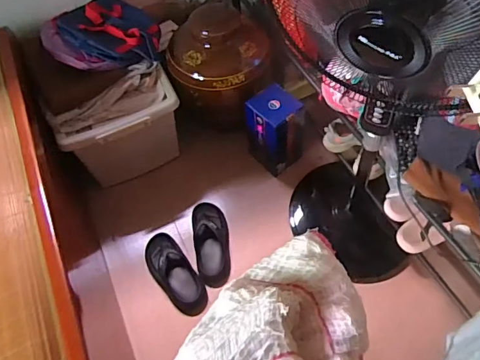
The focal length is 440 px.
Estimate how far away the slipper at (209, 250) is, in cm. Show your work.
Edges: (208, 202), (215, 288)
Actual span across the view ≈ 27.1 cm
Span in pixels = sqrt((215 - 208)^2 + (288 - 202)^2) = 86 px
Depth = focal length * actual span / span in pixels = 440 * 27.1 / 86 = 138.7 cm
